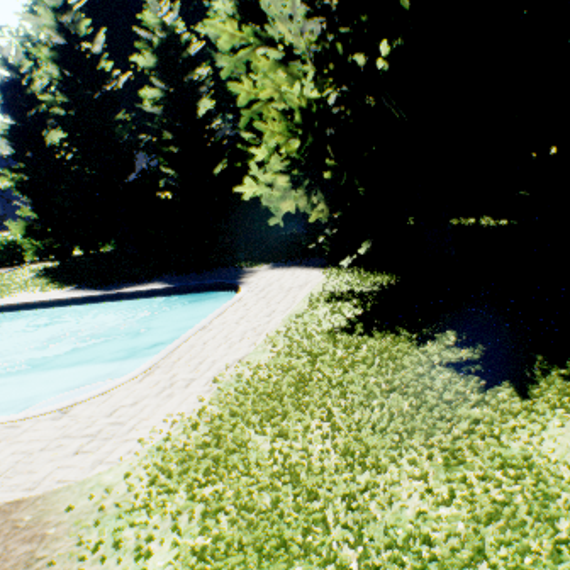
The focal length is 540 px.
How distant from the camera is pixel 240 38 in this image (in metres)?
14.1

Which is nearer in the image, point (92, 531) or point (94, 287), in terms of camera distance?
point (92, 531)

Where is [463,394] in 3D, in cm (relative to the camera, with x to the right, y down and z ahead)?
(304, 185, 881)

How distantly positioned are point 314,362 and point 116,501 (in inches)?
184

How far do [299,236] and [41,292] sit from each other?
12.0 m

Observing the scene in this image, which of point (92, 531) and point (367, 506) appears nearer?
point (367, 506)

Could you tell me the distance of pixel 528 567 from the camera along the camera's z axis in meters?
5.23

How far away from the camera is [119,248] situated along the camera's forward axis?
31.9m

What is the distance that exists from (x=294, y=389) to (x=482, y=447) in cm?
393

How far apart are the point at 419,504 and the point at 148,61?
86.8 ft

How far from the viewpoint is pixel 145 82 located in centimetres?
4787

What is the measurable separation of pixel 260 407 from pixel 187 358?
13.0ft

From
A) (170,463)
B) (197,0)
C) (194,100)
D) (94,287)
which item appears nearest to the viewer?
(170,463)

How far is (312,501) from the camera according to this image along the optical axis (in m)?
7.16

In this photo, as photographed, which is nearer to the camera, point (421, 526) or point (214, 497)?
point (421, 526)

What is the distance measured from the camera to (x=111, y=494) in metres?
8.54

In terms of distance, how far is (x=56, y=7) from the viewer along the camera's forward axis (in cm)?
2887

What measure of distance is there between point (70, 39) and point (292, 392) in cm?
2525

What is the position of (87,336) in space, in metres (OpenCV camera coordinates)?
(-8.10, 2.20, 24.06)

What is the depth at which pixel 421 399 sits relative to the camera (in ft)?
29.4

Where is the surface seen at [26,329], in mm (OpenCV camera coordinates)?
(-10962, 1973, 25110)

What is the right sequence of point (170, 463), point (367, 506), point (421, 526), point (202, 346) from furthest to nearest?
point (202, 346) > point (170, 463) > point (367, 506) > point (421, 526)

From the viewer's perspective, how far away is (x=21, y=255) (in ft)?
125
